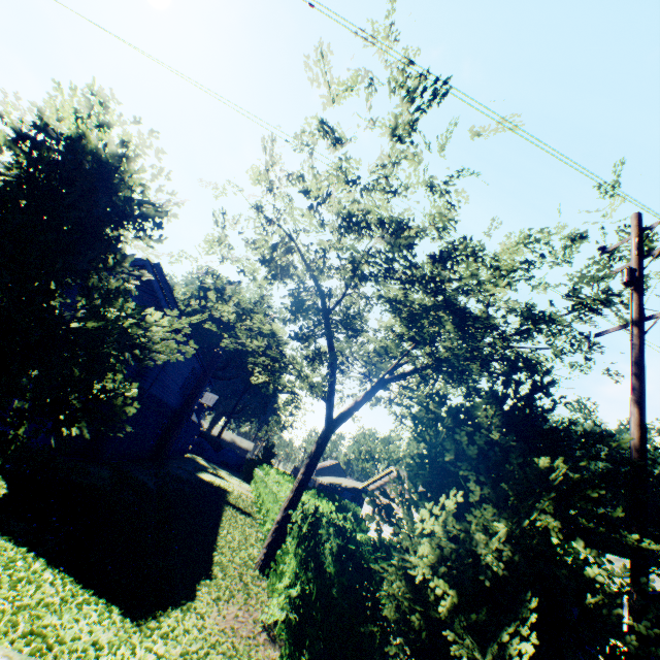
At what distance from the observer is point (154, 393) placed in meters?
17.2

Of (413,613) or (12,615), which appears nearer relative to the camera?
(413,613)

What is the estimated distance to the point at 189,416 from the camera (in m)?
25.2

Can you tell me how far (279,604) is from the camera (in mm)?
9000

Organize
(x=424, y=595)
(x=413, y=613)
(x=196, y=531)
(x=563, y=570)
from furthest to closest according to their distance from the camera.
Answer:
(x=196, y=531)
(x=413, y=613)
(x=424, y=595)
(x=563, y=570)

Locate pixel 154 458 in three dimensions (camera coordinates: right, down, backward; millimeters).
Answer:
(-11930, 8711, -22391)

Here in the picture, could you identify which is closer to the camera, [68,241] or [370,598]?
[68,241]

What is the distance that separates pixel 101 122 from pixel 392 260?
556 centimetres

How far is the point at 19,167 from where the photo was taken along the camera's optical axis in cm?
389

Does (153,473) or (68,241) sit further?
(153,473)

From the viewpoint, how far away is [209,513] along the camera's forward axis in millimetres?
15000

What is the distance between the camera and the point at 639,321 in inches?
265

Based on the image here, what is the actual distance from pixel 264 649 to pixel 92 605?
12.8 feet

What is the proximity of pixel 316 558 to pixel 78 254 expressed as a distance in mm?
7873

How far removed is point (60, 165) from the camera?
4070mm

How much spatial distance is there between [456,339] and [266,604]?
9138 millimetres

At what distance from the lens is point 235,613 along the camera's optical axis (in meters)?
8.35

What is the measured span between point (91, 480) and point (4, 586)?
6.64 metres

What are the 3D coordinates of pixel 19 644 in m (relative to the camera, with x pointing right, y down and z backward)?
(-4.68, 4.72, -4.96)

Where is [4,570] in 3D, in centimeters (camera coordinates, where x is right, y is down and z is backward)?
(-629, 465, -638)

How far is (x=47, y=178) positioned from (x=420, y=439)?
183 ft

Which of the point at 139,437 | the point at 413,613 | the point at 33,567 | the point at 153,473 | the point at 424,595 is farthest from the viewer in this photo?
the point at 139,437

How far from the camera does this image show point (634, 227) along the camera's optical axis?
7.87 meters
